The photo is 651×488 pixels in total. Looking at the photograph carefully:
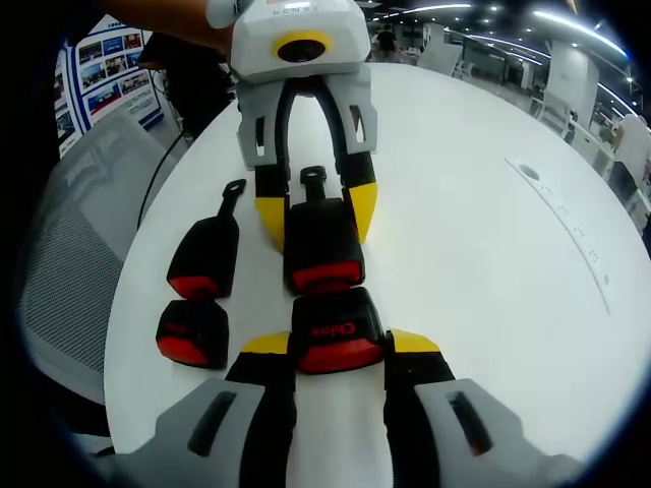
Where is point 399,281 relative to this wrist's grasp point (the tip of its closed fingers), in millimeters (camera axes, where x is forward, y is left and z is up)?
(22, -44, 34)

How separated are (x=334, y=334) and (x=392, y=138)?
289 millimetres

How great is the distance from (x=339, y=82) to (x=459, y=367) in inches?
7.79

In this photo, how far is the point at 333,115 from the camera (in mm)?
128

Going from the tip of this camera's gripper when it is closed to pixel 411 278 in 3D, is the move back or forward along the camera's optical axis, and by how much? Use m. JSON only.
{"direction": "forward", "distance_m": 0.023}

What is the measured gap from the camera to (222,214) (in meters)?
0.20

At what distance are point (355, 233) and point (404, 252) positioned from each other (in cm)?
4.6

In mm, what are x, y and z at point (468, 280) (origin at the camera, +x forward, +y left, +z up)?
(141, -105, -29)

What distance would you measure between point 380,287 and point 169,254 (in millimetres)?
214

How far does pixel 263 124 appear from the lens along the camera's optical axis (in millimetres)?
120

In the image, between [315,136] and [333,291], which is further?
[315,136]

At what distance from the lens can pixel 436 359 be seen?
7.2cm

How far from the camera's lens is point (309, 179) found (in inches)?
8.27

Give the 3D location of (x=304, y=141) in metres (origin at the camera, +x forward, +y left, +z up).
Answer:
(0.302, 0.041, 0.153)

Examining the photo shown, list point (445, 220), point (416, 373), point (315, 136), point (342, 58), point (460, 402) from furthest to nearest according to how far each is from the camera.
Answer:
point (315, 136) > point (445, 220) > point (342, 58) > point (416, 373) > point (460, 402)

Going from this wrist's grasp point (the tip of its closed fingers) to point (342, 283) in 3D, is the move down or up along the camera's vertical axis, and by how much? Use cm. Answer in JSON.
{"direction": "up", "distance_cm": 3.6}

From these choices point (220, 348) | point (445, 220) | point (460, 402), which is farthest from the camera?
point (445, 220)

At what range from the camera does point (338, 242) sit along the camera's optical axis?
0.14 meters

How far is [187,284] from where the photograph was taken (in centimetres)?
12.8

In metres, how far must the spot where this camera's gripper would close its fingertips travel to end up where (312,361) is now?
0.03

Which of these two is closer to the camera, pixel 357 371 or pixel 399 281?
pixel 357 371

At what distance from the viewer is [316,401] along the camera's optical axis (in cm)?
10.2

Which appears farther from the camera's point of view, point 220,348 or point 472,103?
point 472,103

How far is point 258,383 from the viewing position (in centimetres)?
6.1

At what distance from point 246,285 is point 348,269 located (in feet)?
0.27

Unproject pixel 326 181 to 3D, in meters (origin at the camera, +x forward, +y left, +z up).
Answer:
(0.226, 0.006, 0.066)

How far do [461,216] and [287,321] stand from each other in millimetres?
181
